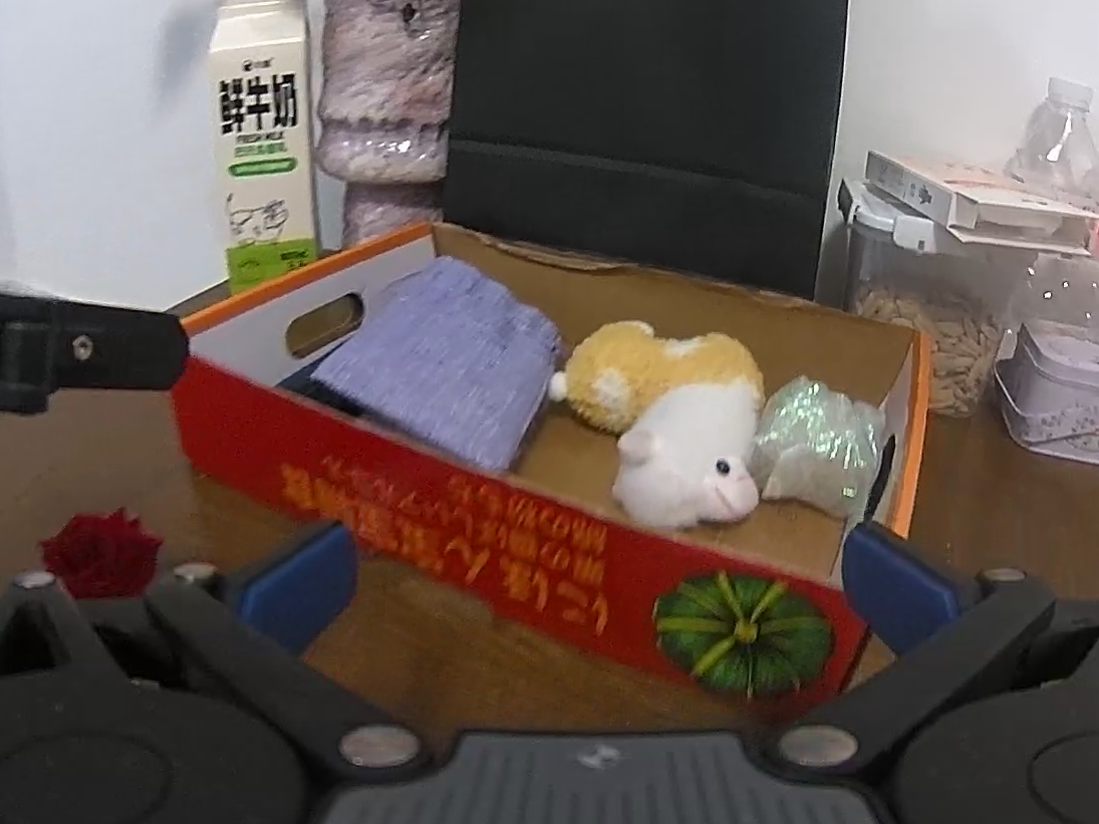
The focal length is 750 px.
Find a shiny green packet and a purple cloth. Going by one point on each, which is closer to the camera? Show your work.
Shiny green packet: at (821, 442), depth ≈ 31.9 cm
Purple cloth: at (450, 371), depth ≈ 35.4 cm
Comparison: 31.9 < 35.4
Closer: shiny green packet
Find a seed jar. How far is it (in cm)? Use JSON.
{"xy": [931, 311], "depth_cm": 41.5}
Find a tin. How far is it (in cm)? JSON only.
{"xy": [1082, 401], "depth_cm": 38.5}
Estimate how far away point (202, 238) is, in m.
0.750
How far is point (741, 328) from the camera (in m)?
0.425
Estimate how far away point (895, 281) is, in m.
0.414
